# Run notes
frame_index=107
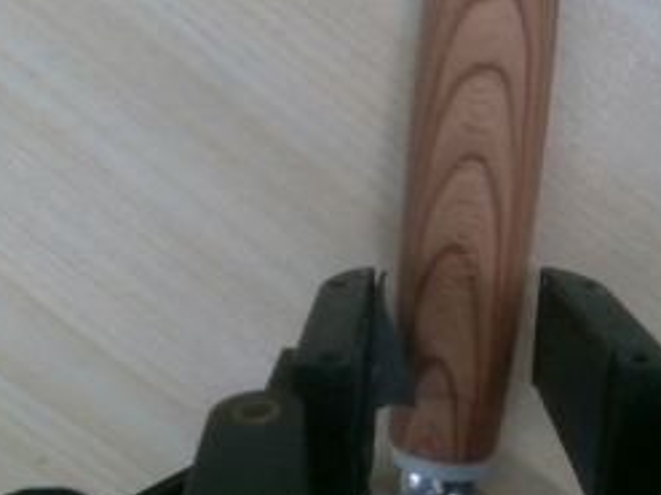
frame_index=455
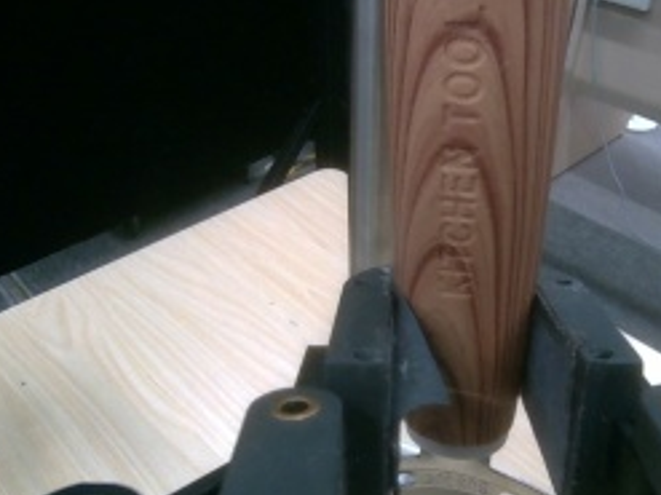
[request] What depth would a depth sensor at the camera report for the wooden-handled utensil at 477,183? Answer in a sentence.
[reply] It's roughly 0.080 metres from the lens.
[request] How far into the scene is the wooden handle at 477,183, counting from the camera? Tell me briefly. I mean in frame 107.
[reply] Depth: 0.082 metres.
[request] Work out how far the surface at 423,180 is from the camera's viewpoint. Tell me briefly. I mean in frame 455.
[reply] 0.083 metres, roughly.
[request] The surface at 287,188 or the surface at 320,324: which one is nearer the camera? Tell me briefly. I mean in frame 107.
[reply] Should be the surface at 320,324.
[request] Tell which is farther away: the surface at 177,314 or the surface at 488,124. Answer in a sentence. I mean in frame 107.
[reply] The surface at 177,314 is further.
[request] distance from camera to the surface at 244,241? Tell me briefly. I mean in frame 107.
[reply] 0.127 metres from the camera.
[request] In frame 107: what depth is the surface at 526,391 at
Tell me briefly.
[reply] 0.121 metres.
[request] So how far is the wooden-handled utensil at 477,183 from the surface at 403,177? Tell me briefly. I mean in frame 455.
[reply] About 0.011 metres apart.
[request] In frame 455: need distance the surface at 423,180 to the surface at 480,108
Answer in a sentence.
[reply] It comes to 0.013 metres.
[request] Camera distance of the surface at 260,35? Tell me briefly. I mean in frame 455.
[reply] Somewhere near 1.325 metres.
